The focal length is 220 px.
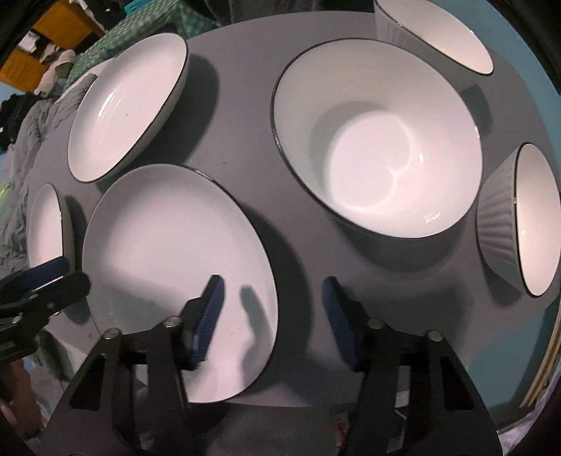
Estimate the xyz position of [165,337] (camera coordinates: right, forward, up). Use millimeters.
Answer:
(-39, 66, -41)

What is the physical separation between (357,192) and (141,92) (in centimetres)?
24.1

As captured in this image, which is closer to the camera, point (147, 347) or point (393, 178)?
point (147, 347)

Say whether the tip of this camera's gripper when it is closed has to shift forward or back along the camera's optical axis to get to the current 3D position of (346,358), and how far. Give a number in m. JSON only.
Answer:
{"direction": "back", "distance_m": 0.060}

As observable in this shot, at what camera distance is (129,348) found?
2.40 inches

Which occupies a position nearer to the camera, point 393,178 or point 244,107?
point 393,178

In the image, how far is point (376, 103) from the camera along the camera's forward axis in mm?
132

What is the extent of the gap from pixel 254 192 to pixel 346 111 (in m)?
0.093

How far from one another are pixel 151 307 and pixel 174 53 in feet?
0.868

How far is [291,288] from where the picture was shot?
153 millimetres

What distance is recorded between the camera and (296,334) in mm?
150

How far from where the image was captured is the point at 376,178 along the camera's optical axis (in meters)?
0.137

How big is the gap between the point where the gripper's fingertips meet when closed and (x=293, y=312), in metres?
0.037

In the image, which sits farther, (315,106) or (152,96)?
(152,96)

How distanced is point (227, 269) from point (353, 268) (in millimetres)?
91

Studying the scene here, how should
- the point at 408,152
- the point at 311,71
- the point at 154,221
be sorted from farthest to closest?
the point at 154,221
the point at 408,152
the point at 311,71

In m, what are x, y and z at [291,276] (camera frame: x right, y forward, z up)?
(0.014, 0.153, -0.035)

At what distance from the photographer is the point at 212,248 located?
157 mm

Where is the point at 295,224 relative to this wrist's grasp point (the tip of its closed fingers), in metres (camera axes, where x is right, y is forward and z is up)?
(0.016, 0.025, 0.039)

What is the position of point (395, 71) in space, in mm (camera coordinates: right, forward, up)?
(88, 105, 110)

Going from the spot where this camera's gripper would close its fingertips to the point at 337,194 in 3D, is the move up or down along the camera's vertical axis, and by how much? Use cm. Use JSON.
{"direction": "up", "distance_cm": 5.9}

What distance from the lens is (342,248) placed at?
0.485 feet

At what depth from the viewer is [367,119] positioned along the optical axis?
0.449ft

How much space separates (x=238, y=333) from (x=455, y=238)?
0.620ft

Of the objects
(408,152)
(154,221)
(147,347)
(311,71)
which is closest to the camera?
(147,347)

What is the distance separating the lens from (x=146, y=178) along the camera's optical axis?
0.473ft

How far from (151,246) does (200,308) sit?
0.112 m
